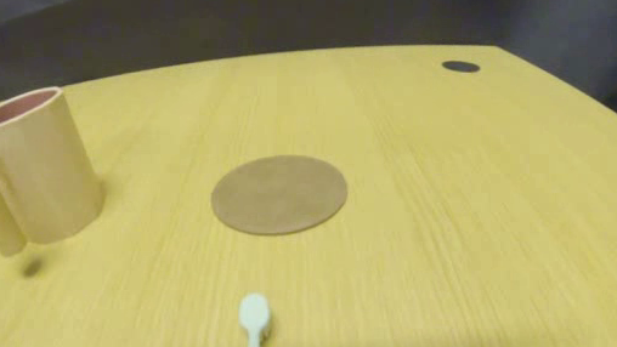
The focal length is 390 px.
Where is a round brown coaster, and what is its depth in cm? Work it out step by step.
Position in the image: (282, 193)
Endpoints: (213, 194), (346, 194)
Span in pixels = 346 − 213 = 133 px
Actual span ≈ 8.7 cm
Depth = focal length × actual span ÷ span in pixels = 390 × 8.7 ÷ 133 = 25.5 cm
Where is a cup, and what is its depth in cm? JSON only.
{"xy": [22, 169], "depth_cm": 19.9}
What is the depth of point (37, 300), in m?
0.187
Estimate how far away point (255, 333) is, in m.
0.148
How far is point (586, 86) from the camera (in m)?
0.490
